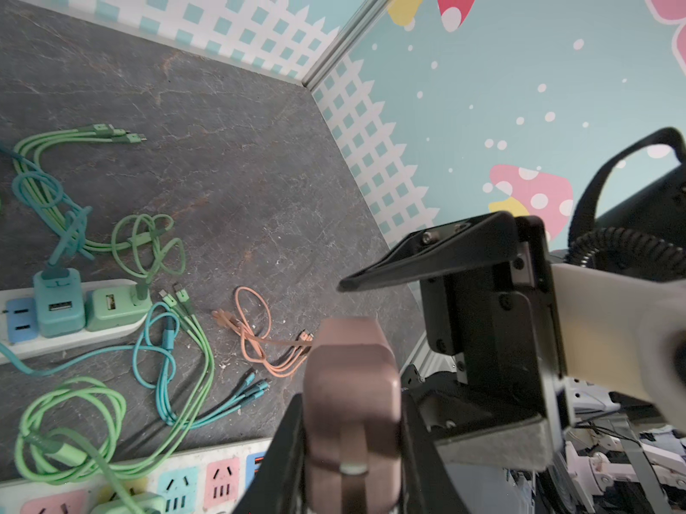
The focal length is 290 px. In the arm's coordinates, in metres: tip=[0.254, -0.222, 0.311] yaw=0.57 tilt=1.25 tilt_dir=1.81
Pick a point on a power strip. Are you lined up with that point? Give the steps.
Power strip: at (39, 345)
Spot straight below the gripper: (122, 459)
Offset right in the image ≈ -0.089 m
Offset up in the image ≈ 0.070 m
Image right, in the arm's axes = (cos(yaw), sin(yaw)) = (cos(0.57), sin(0.57)) = (0.842, 0.540)
Image up, in the arm's axes = (-sin(yaw), cos(yaw)) = (-0.540, 0.842)
Move = offset right × image right + offset up × image up = -0.089 × (0.842, 0.540) + 0.070 × (-0.540, 0.842) = (-0.113, 0.011) m
Goal = tip + move = (0.254, -0.222) + (-0.113, 0.011) = (0.141, -0.211) m
Distance to move = √((-0.113)² + 0.011²) = 0.114 m
Lined up (within 0.02 m)? 0.114 ≥ 0.02, so no
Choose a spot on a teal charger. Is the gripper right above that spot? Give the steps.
Teal charger: at (59, 295)
Spot straight below the gripper: (122, 459)
Offset right in the image ≈ -0.093 m
Offset up in the image ≈ 0.093 m
Image right, in the arm's axes = (cos(yaw), sin(yaw)) = (cos(0.57), sin(0.57)) = (0.842, 0.540)
Image up, in the arm's axes = (-sin(yaw), cos(yaw)) = (-0.540, 0.842)
Move = offset right × image right + offset up × image up = -0.093 × (0.842, 0.540) + 0.093 × (-0.540, 0.842) = (-0.129, 0.028) m
Goal = tip + move = (0.254, -0.222) + (-0.129, 0.028) = (0.125, -0.194) m
Distance to move = √((-0.129)² + 0.028²) = 0.132 m
Lined up (within 0.02 m)? 0.132 ≥ 0.02, so no
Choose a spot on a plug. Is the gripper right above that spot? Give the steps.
Plug: at (116, 307)
Spot straight below the gripper: (122, 459)
Offset right in the image ≈ -0.057 m
Offset up in the image ≈ 0.097 m
Image right, in the arm's axes = (cos(yaw), sin(yaw)) = (cos(0.57), sin(0.57)) = (0.842, 0.540)
Image up, in the arm's axes = (-sin(yaw), cos(yaw)) = (-0.540, 0.842)
Move = offset right × image right + offset up × image up = -0.057 × (0.842, 0.540) + 0.097 × (-0.540, 0.842) = (-0.100, 0.051) m
Goal = tip + move = (0.254, -0.222) + (-0.100, 0.051) = (0.154, -0.171) m
Distance to move = √((-0.100)² + 0.051²) = 0.112 m
Lined up (within 0.02 m)? 0.112 ≥ 0.02, so no
